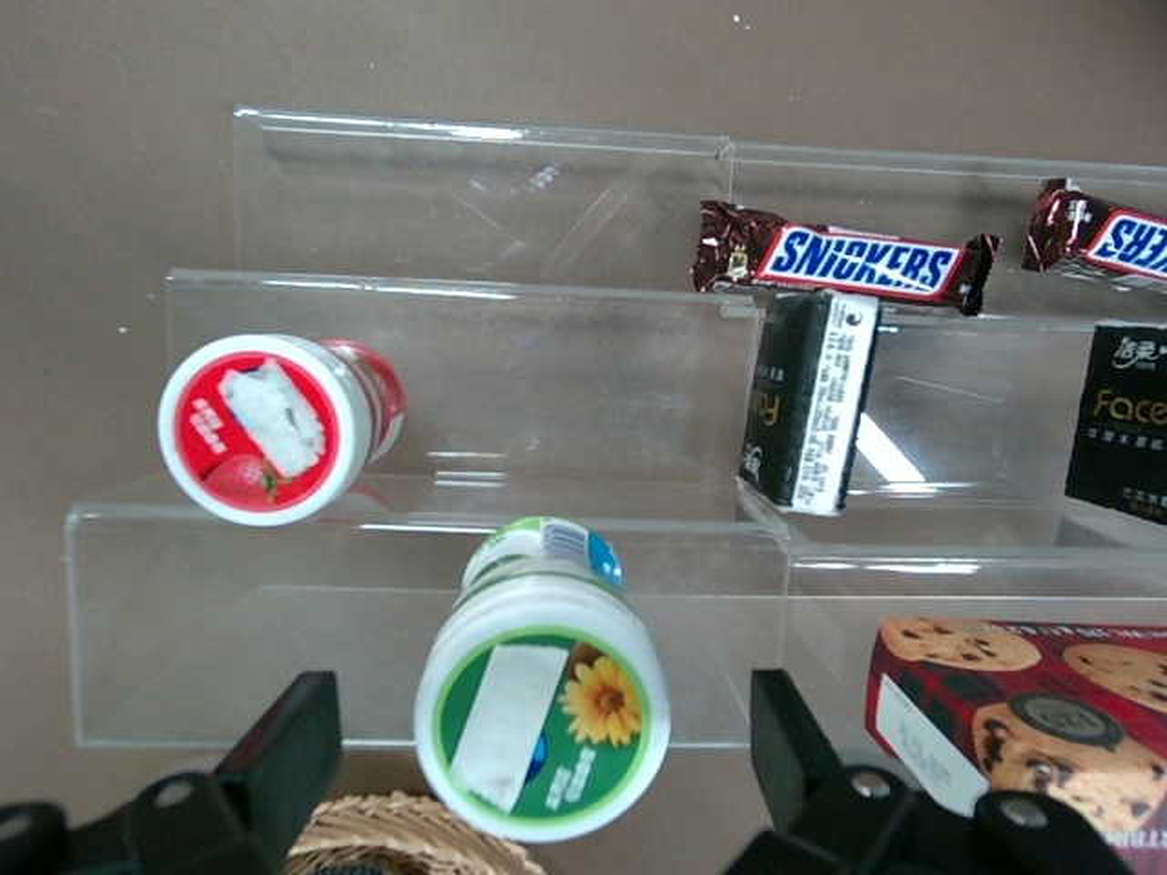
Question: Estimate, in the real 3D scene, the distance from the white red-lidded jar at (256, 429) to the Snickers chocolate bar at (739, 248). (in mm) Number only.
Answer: 227

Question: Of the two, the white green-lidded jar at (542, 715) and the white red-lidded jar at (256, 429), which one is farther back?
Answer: white red-lidded jar

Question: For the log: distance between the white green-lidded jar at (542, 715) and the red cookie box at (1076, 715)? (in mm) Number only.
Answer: 138

